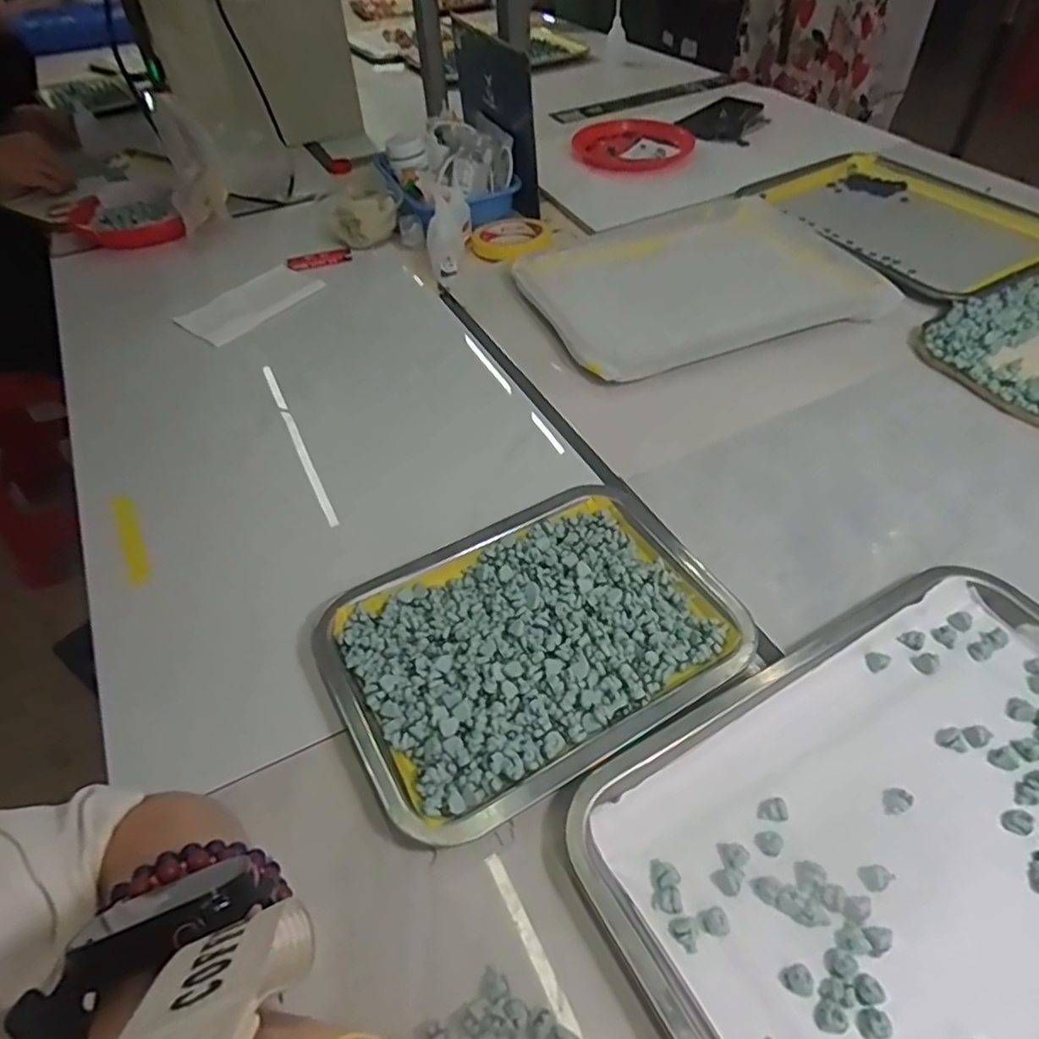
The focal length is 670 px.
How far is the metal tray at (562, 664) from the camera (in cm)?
44.9
